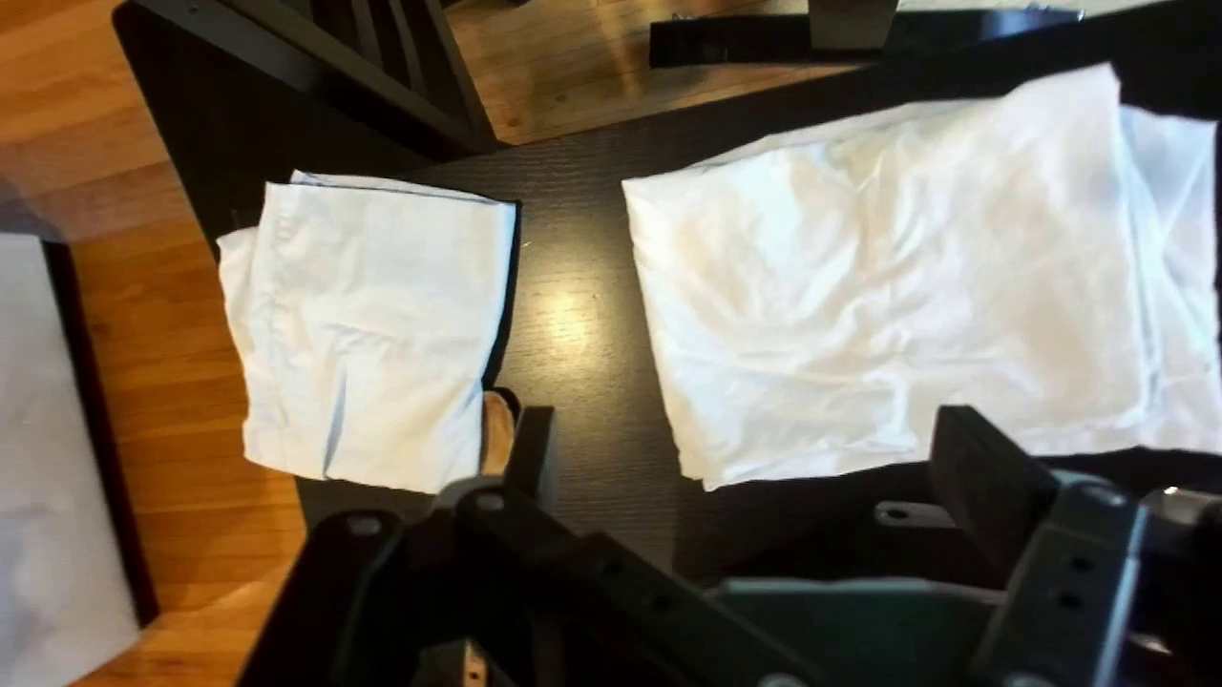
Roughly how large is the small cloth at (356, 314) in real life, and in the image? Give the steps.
True size ~ 28.2 cm
Opposite edges: (335, 479), (375, 177)
Size in pixels = sqrt((375 - 335)**2 + (479 - 177)**2) = 305 px
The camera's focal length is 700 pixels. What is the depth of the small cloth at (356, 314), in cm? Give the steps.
Distance from the camera = focal length * true size / size in pixels = 700 * 28.2 / 305 = 64.7 cm
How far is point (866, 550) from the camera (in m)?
0.555
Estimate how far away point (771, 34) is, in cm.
107.7
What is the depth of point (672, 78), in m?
1.228
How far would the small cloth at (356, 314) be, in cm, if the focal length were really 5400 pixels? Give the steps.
Distance from the camera = focal length * true size / size in pixels = 5400 * 28.2 / 305 = 499.3 cm
